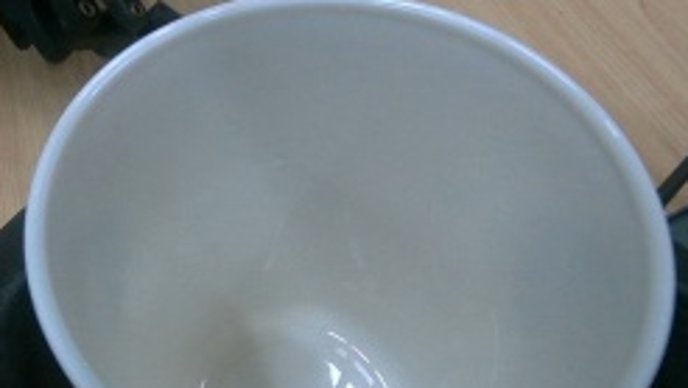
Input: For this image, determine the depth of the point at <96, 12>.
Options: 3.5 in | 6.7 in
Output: 6.7 in
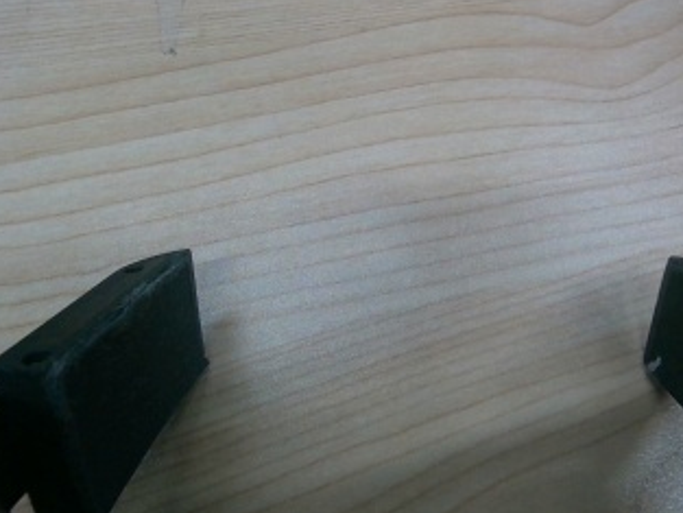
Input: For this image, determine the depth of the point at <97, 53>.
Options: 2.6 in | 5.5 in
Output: 5.5 in
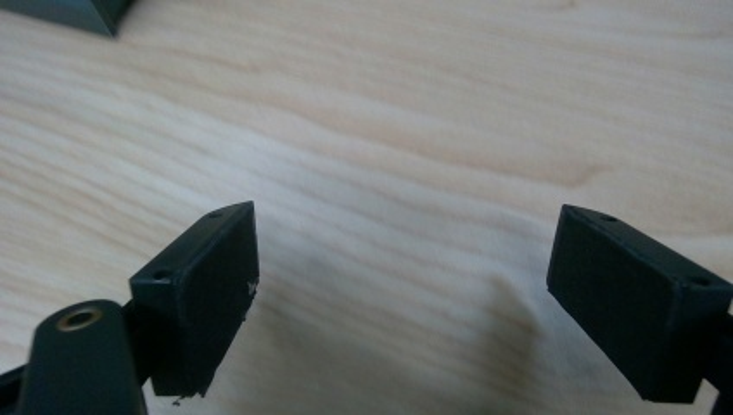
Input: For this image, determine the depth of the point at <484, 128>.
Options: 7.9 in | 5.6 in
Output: 5.6 in
